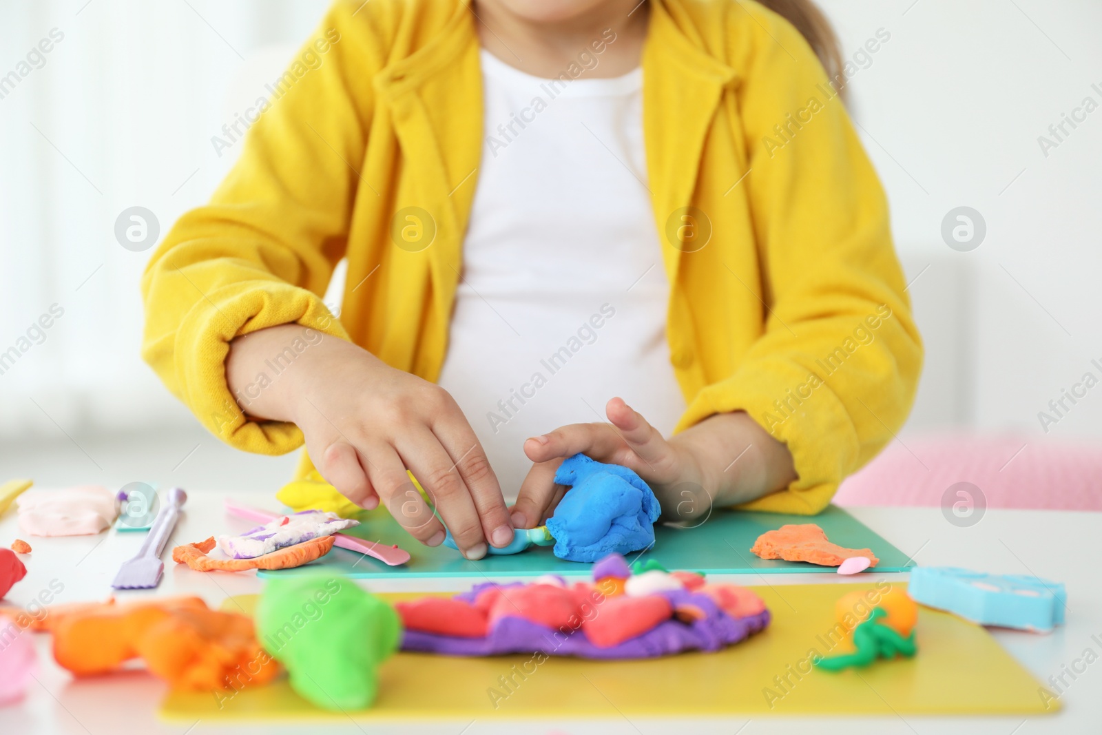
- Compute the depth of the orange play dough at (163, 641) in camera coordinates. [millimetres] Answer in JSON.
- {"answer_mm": 481}
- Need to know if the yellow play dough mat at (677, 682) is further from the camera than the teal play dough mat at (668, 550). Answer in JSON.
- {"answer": false}
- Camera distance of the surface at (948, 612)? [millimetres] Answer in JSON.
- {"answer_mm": 569}
